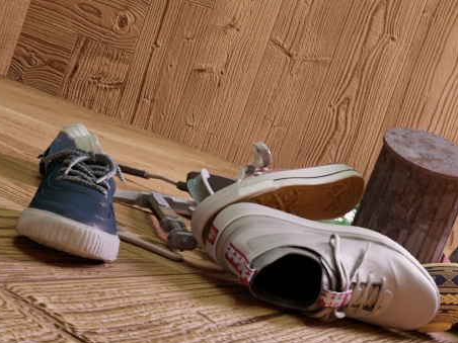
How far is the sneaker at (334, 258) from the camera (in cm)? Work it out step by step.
Edges: (201, 242), (439, 297)
Physical size across the line of sight ≈ 24.6 cm
Size in pixels = √((439 - 201)² + (297 - 242)²) = 244 px
Focal length ≈ 930 px
Distance = focal length · physical size / size in pixels = 930 · 24.6 / 244 = 93.8 cm
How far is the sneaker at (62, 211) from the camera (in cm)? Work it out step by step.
Edges: (68, 148), (68, 254)
Physical size across the line of sight ≈ 9.8 cm
Size in pixels = 254 - 148 = 106 px
Distance = focal length · physical size / size in pixels = 930 · 9.8 / 106 = 86.0 cm
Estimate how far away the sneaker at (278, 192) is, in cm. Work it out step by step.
Edges: (192, 213), (364, 182)
Physical size across the line of sight ≈ 19.5 cm
Size in pixels = √((364 - 192)² + (213 - 182)²) = 175 px
Distance = focal length · physical size / size in pixels = 930 · 19.5 / 175 = 103.6 cm
